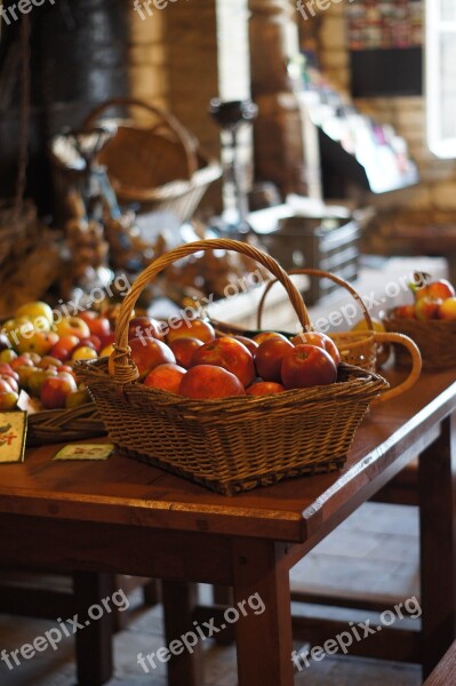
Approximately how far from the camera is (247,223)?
5184mm

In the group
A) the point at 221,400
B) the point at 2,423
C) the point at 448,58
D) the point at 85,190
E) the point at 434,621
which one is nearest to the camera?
the point at 221,400

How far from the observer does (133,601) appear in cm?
373

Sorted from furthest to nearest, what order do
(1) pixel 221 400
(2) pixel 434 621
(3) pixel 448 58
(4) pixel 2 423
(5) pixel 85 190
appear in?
1. (3) pixel 448 58
2. (5) pixel 85 190
3. (2) pixel 434 621
4. (4) pixel 2 423
5. (1) pixel 221 400

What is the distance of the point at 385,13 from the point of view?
838cm

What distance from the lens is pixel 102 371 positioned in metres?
2.06

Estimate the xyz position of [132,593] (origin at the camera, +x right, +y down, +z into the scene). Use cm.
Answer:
(-32, 83, 377)

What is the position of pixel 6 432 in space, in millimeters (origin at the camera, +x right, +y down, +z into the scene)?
(-420, 170, 2150)

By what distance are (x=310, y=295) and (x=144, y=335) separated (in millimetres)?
2800

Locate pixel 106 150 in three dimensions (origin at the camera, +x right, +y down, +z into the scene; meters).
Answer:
(-0.63, -1.00, 5.88)

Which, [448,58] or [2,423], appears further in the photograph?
[448,58]

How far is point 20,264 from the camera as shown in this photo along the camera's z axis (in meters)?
4.39

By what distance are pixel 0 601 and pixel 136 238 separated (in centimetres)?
191

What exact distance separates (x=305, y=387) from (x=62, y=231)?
336 centimetres

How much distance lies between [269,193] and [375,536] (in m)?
2.72

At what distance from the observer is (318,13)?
859 centimetres

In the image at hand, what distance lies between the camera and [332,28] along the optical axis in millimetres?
8617

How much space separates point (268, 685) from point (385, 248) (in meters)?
7.09

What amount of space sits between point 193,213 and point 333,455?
15.5 ft

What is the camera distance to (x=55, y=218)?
5.50 metres

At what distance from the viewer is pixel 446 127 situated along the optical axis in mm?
8711

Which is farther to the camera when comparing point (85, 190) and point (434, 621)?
point (85, 190)

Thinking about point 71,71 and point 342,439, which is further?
point 71,71
